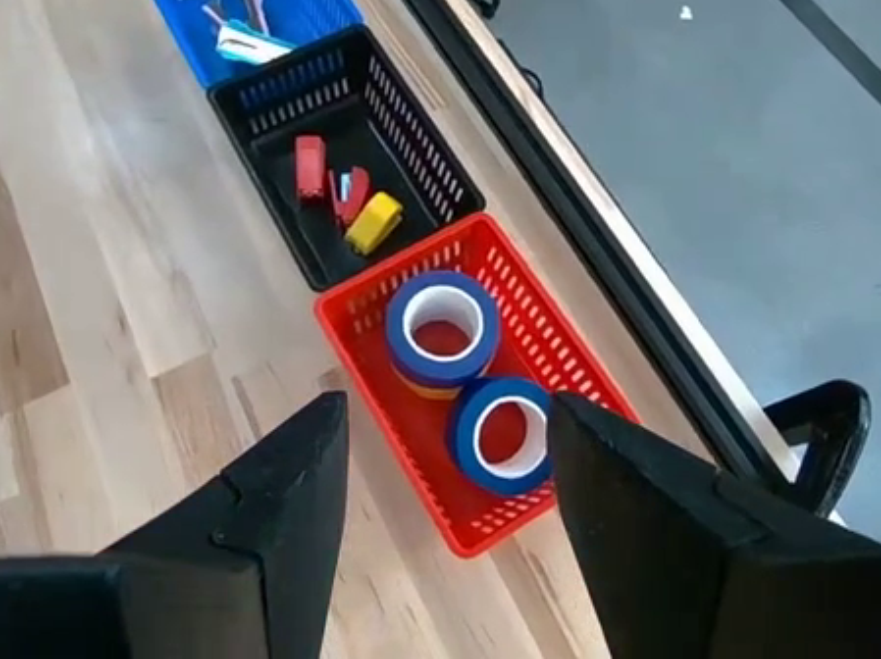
From the camera's perspective, if the gripper moves sideways to knock the blue tape roll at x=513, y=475 aside, is the gripper side closest to the blue tape roll its left or right? right
If someone wants to set a spoon beside the blue tape roll on the side opposite the gripper, which side, left or right, in the camera's view should they use? right
